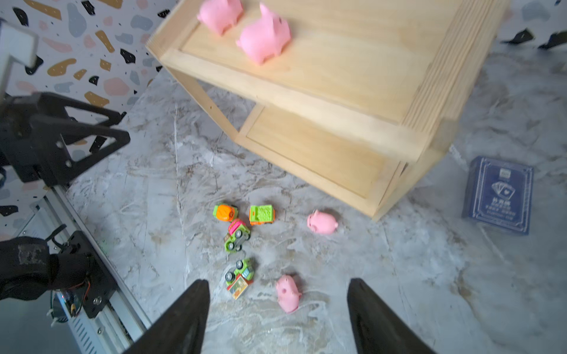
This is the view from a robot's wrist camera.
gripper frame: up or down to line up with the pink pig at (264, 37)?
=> It's up in the gripper's frame.
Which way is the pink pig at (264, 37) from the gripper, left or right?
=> Pretty sure it's left.
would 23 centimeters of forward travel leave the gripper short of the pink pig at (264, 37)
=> No.
